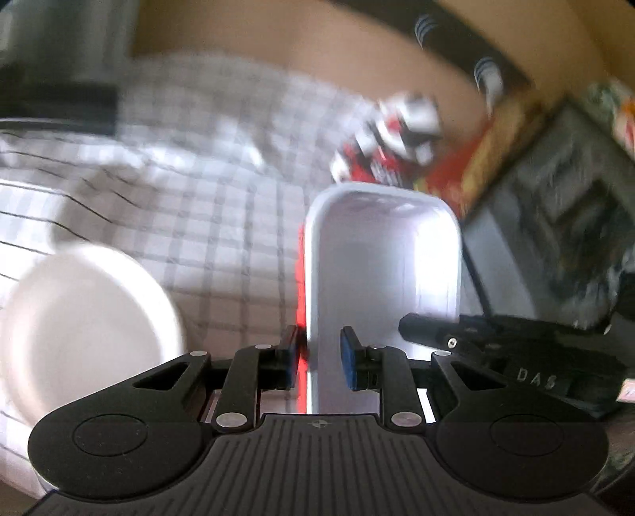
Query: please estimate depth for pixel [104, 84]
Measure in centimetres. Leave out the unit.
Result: 22
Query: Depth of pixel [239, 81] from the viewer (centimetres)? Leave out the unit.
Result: 38
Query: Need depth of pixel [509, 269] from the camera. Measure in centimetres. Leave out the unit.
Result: 46
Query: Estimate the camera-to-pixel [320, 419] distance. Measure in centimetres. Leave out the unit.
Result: 6
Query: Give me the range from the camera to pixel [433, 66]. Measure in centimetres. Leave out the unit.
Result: 36
